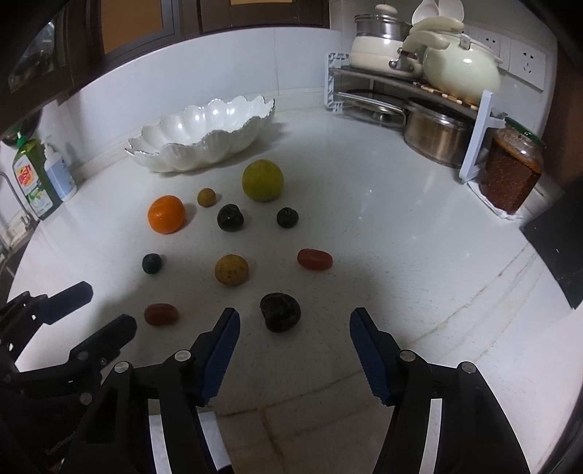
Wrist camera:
If the robot picked up the dark round fruit @ (x=280, y=308), would it need to carry it left or right to reach the white bowl @ (x=168, y=152)? -> left
Would carrying the dark round fruit @ (x=280, y=308) to the white bowl @ (x=168, y=152) move it farther from the camera or closer to the camera? -> farther
Does the dark round fruit @ (x=280, y=308) have a width above 12 millimetres? Yes or no? -> yes
In the frame, which way do you look from the white bowl @ (x=168, y=152) to find the dark round fruit @ (x=280, y=308): down or up? -> down
